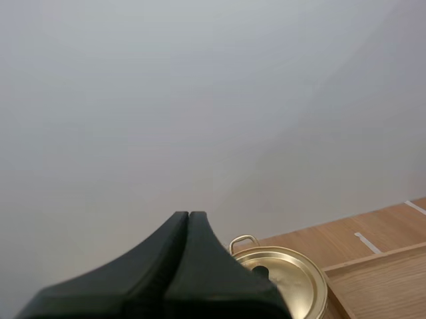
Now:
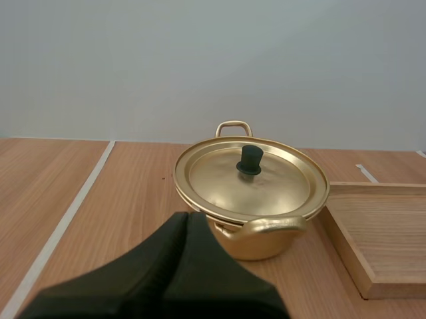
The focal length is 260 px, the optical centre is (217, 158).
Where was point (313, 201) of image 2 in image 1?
[317, 304]
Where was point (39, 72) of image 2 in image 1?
[83, 231]
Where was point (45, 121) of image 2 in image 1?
[91, 265]
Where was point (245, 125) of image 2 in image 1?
[251, 237]
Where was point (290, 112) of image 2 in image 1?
[285, 204]
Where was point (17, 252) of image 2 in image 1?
out of view
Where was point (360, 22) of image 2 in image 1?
[315, 129]
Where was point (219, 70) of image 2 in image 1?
[219, 191]
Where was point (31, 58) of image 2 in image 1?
[76, 223]
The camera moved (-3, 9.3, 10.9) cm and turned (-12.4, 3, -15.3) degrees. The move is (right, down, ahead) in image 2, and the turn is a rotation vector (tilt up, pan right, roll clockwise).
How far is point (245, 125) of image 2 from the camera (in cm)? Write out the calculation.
Same point in image 1: (251, 237)
Lens distortion: small
With the camera's turn undone = (251, 237) rotated by (12.4, -3, 15.3) degrees = (222, 183)
Parallax in y = 183 - 125 = 58 px
Pixels from centre = 183 - 158 = 25 px
Depth = (focal length · move down - pixels from centre · move ahead) / parallax = (260 · 9.3 - 25 · 10.9) / 58 = (2418 - 272.5) / 58 = 2145.5 / 58 = 37.0 cm
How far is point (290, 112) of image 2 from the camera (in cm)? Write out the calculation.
Same point in image 1: (285, 204)
Lens distortion: small
With the camera's turn undone = (285, 204) rotated by (12.4, -3, 15.3) degrees = (263, 162)
Parallax in y = 162 - 112 = 50 px
Pixels from centre = 162 - 158 = 4 px
Depth = (focal length · move down - pixels from centre · move ahead) / parallax = (260 · 9.3 - 4 · 10.9) / 50 = (2418 - 43.6) / 50 = 2374.4 / 50 = 47.5 cm
